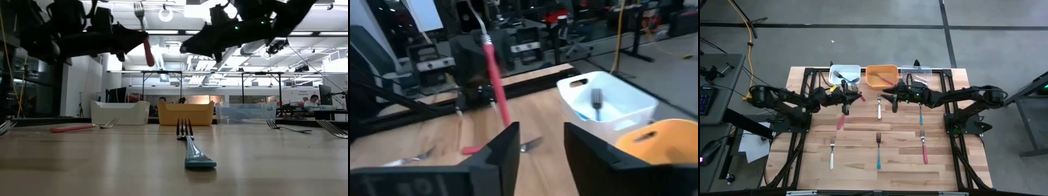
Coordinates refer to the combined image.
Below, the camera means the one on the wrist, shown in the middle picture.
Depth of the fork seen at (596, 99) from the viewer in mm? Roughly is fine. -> 478
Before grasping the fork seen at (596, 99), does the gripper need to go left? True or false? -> False.
